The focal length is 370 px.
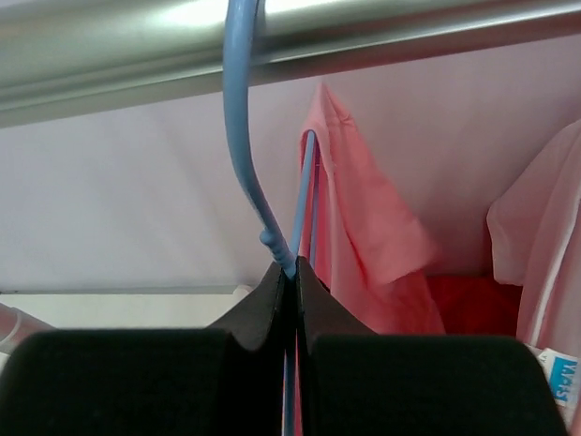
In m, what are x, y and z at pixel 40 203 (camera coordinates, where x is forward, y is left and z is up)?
(0.462, 0.314, 0.018)

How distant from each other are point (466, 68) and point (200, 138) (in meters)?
0.236

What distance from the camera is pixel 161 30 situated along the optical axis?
3.20 inches

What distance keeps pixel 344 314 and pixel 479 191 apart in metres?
0.356

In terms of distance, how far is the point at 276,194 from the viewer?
0.409 metres

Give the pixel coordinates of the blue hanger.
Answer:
(244, 131)

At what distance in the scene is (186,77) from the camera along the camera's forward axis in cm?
8.6

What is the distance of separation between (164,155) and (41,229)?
0.891ft

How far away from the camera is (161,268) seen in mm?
581

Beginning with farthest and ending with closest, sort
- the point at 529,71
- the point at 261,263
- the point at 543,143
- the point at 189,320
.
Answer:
the point at 189,320, the point at 261,263, the point at 543,143, the point at 529,71

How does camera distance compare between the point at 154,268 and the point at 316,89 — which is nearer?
the point at 316,89

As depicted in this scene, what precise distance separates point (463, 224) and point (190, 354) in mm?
458

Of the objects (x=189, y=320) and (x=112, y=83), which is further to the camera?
(x=189, y=320)

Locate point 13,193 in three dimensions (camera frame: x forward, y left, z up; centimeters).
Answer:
(44.8, 33.8, 3.0)

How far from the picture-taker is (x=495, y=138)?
327mm

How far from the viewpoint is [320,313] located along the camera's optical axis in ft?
0.293

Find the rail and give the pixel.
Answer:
[414,23]

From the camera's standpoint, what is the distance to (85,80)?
0.291 feet

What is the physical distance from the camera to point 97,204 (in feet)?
1.482
